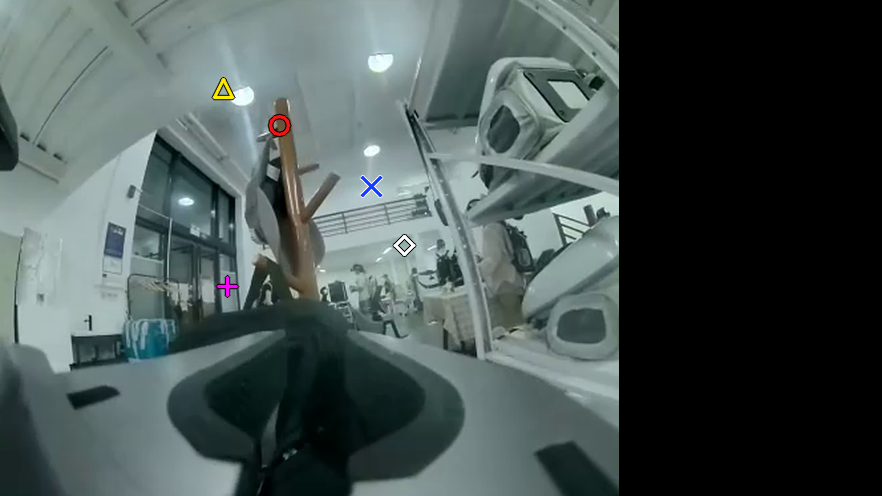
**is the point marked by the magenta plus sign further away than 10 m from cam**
No.

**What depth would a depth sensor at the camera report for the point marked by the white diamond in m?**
5.3 m from the camera.

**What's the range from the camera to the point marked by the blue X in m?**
6.0 m, roughly.

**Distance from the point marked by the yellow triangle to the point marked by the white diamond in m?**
It comes to 5.5 m.

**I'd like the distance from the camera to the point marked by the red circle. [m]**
The depth is 0.4 m.

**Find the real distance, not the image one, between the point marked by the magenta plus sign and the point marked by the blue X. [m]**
It's about 5.2 m.

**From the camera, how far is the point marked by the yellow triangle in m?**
Maybe 1.1 m.

